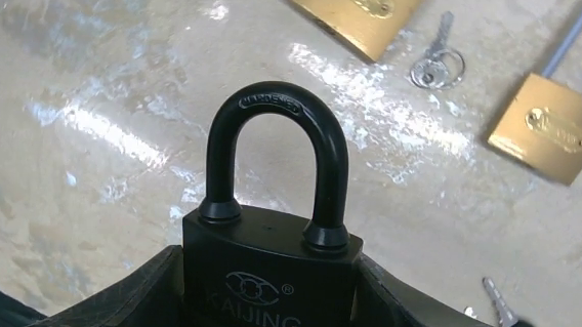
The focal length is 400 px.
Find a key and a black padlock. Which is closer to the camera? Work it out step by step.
Key: pixel (505, 318), depth: about 26.8 cm
Black padlock: pixel (272, 275), depth: about 11.4 cm
Compare the depths: 11.4 < 26.8
Answer: black padlock
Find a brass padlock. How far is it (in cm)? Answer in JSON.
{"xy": [542, 129], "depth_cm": 22.9}
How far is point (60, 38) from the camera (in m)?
0.26
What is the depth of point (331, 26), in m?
0.23
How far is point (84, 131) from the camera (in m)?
0.27
